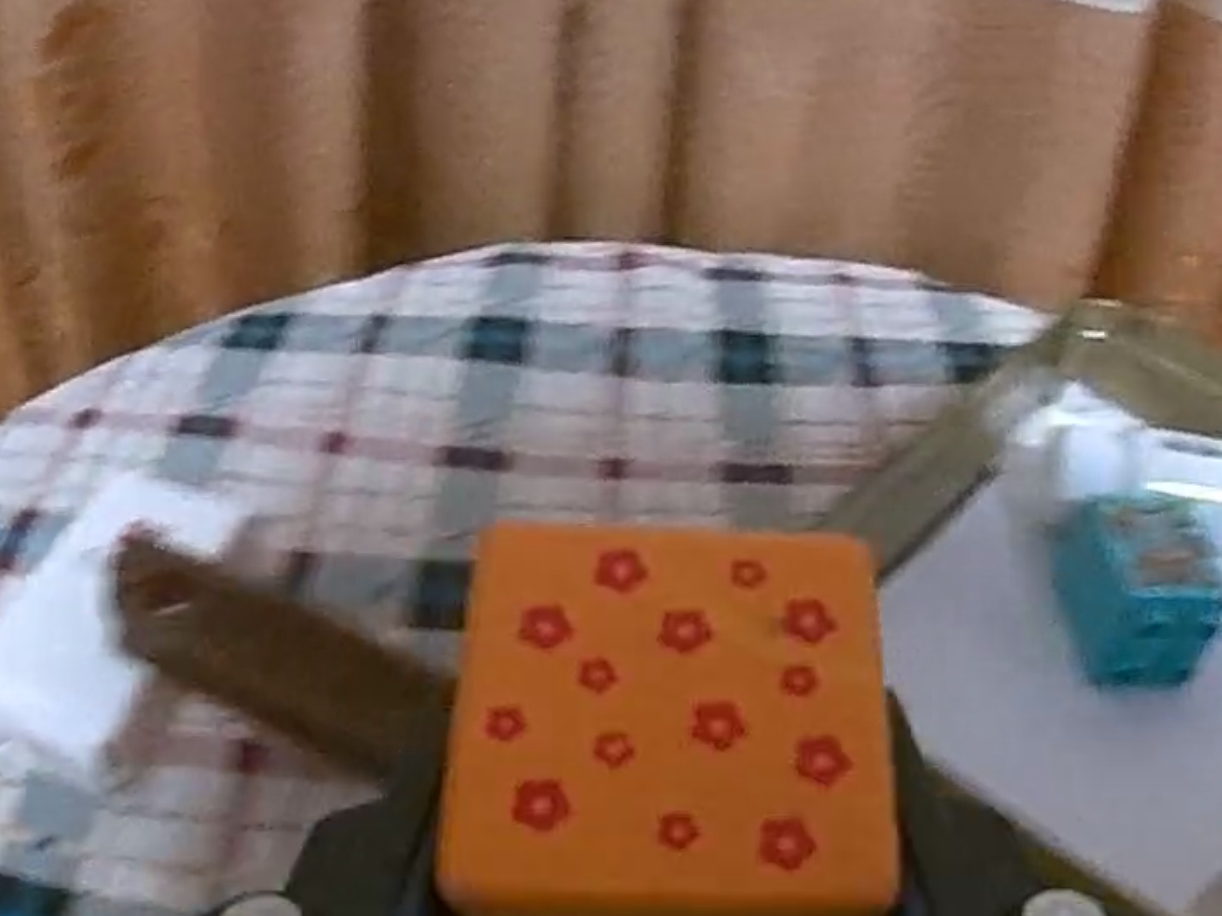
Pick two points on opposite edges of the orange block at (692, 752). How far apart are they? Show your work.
Actual size ≈ 3.9 cm
Edge pixels: (450, 745), (889, 759)
Size in the image = sqrt((889 - 450)^2 + (759 - 745)^2) = 439 px
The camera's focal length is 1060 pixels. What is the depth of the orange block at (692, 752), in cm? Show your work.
Depth = focal length * actual size / size in the image = 1060 * 3.9 / 439 = 9.4 cm
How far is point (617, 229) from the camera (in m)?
0.446
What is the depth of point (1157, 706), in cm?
23.9
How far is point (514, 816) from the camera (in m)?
0.085
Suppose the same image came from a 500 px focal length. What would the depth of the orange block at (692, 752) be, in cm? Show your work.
Depth = focal length * actual size / size in the image = 500 * 3.9 / 439 = 4.4 cm
